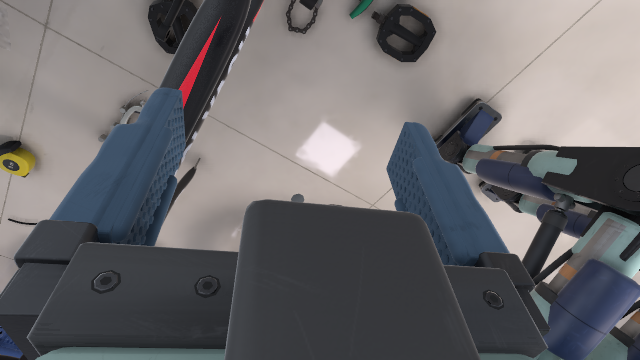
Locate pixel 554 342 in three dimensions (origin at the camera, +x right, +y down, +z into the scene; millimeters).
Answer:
(277, 192, 410)

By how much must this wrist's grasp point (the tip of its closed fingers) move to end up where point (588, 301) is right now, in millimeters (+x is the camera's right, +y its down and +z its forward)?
(319, 160, 242)

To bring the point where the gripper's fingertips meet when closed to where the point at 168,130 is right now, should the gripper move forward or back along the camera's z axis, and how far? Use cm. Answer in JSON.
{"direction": "back", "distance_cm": 3.8}

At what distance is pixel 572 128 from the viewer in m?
0.780

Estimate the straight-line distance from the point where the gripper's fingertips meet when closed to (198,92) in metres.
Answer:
0.212

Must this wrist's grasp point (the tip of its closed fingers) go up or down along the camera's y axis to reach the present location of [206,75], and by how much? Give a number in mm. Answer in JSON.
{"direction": "up", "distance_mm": 77}

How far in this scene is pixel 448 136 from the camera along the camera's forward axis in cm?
76.5

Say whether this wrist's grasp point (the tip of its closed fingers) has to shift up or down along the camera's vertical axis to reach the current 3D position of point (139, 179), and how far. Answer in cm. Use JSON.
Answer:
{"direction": "down", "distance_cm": 2.1}

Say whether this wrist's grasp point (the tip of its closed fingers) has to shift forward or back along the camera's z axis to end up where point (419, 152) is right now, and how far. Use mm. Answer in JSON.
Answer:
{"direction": "back", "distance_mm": 18}

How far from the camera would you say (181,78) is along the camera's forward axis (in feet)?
1.056

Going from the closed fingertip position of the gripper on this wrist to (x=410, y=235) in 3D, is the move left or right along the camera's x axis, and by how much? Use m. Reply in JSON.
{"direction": "right", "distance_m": 0.026}

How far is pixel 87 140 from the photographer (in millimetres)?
800

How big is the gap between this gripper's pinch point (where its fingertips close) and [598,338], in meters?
0.470

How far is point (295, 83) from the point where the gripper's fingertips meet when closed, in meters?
0.588

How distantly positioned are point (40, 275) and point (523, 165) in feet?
2.041

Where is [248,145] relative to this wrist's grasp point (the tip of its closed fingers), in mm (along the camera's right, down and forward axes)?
(-155, -59, 652)

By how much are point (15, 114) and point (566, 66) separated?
3.820 ft

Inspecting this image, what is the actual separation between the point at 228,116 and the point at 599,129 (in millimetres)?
831

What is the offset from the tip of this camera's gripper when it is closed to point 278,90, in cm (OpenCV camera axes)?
(-7.6, -16.6, 56.9)

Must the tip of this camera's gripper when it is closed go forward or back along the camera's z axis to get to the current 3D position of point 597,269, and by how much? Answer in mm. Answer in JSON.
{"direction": "forward", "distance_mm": 244}
